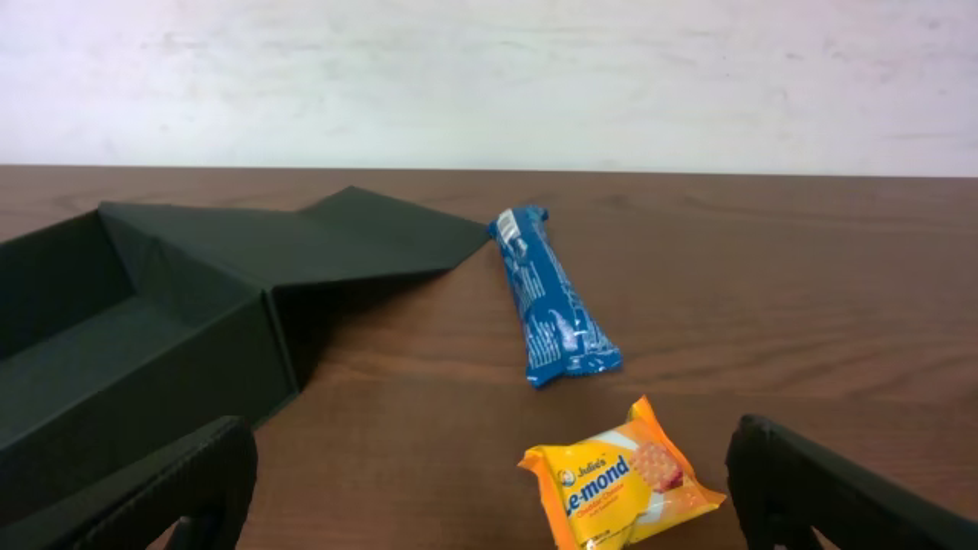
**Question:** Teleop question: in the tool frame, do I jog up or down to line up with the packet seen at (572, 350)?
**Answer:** Move down.

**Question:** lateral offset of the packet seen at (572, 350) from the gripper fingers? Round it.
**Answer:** About 5 cm to the right, I think.

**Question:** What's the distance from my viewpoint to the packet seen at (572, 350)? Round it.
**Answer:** Roughly 30 cm from the viewpoint.

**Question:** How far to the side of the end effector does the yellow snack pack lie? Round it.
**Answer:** 6 cm to the right, approximately.

